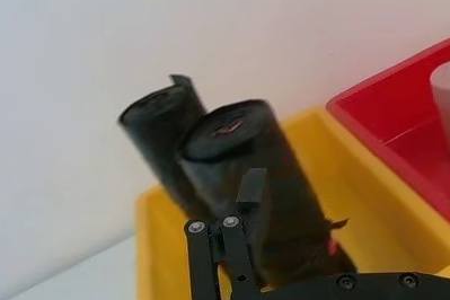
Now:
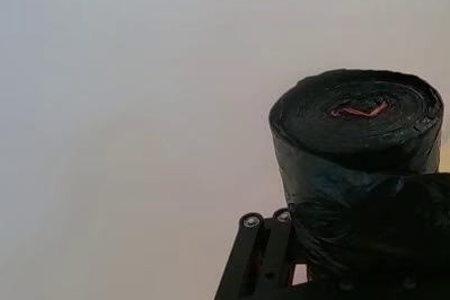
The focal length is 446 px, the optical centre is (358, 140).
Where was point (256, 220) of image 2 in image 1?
on the gripper
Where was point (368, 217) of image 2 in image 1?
moved
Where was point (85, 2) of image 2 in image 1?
out of view
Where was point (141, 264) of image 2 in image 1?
[197, 34]
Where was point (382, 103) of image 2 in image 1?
moved
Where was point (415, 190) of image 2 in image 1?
moved
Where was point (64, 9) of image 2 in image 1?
out of view
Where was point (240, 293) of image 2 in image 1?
on the gripper
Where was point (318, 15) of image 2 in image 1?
out of view
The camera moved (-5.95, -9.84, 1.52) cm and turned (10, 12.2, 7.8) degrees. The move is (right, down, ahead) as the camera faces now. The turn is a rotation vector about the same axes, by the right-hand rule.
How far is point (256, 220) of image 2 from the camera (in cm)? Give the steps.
Same point in image 1: it moves with the camera, so can't triangulate
Depth ≈ 15.2 cm
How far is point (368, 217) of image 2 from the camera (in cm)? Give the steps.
Same point in image 1: it moved, so can't triangulate
Depth ≈ 11.4 cm
